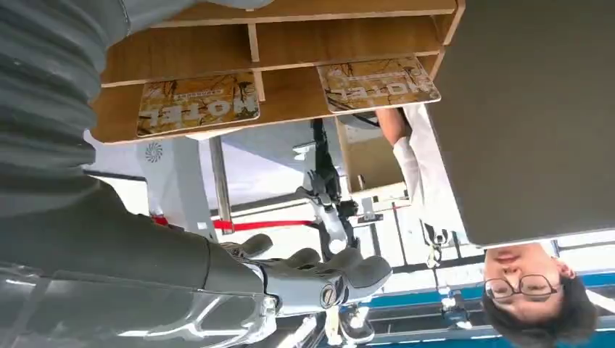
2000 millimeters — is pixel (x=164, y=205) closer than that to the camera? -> yep
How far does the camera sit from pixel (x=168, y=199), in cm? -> 132.7
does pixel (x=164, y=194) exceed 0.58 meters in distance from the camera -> yep
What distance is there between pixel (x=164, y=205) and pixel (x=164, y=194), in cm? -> 4.6
